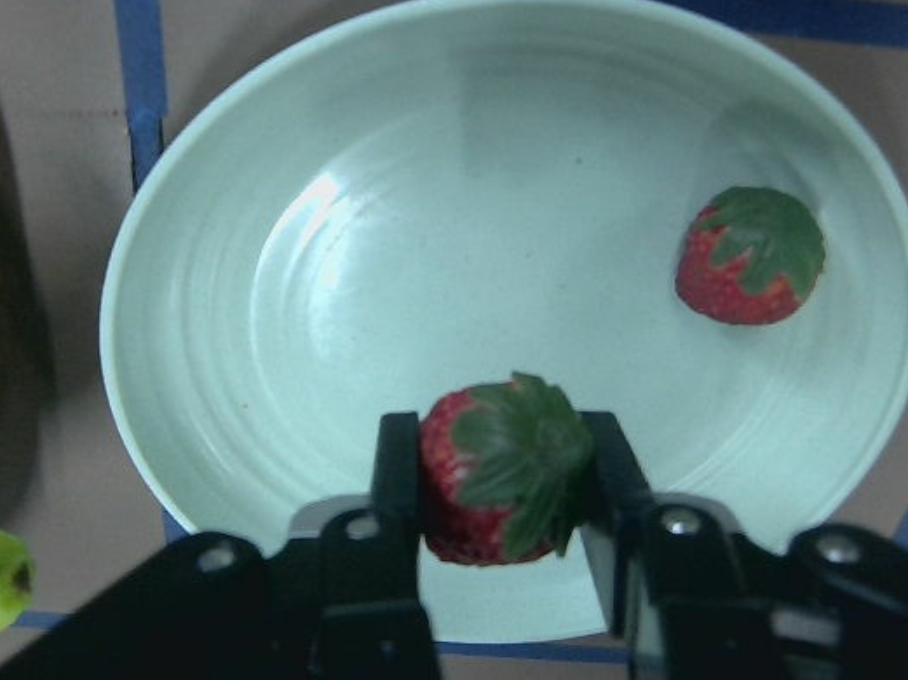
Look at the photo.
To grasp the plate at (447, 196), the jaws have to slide left.
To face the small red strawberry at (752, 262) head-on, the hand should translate 55 mm to the right and 33 mm up.
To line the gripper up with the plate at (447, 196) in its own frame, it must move 45 mm up.
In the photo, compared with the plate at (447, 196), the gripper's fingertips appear lower.
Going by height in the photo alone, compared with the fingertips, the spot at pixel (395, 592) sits lower.
